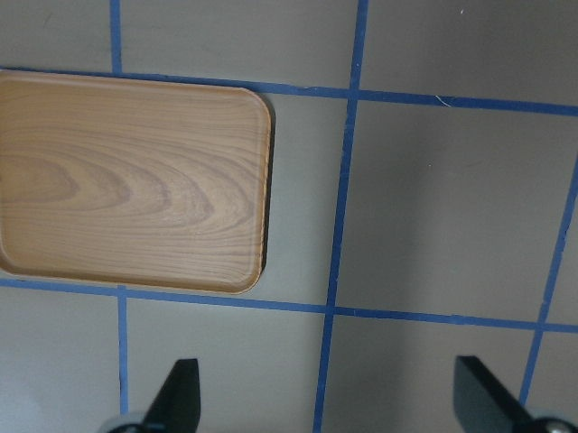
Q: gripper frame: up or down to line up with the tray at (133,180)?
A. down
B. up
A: B
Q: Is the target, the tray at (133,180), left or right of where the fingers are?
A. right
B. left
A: B
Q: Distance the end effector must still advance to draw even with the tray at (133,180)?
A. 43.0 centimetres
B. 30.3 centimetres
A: B
